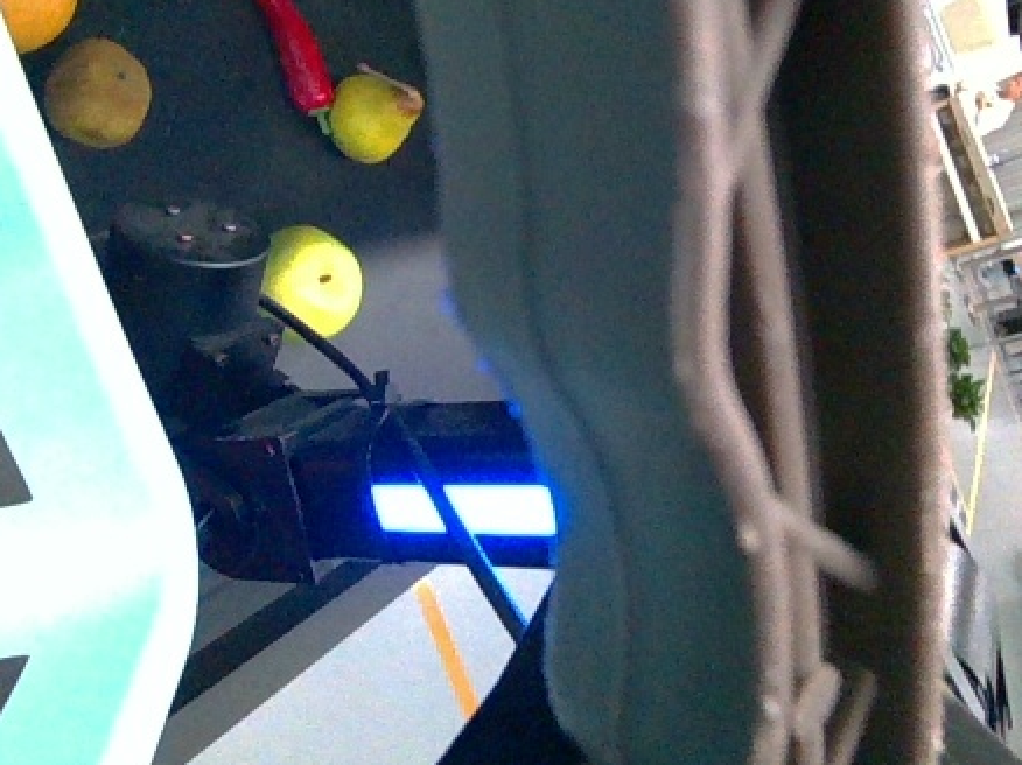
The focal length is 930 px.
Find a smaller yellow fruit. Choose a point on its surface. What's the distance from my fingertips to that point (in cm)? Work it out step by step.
Where the fingertips would meet: pixel (675, 483), depth ~ 10.2 cm
Smaller yellow fruit: pixel (99, 92), depth ~ 52.0 cm
Forward = object depth - fingertip depth = 52.0 - 10.2 = 41.8 cm
Right of the fingertips ~ -28.7 cm
Down from the fingertips ~ -13.2 cm
Distance = sqrt(forward**2 + right**2 + down**2) = sqrt(41.8**2 + (-28.7)**2 + (-13.2)**2) = 52.4 cm
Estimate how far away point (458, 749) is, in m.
0.064
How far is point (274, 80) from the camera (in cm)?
69.9
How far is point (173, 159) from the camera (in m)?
0.599
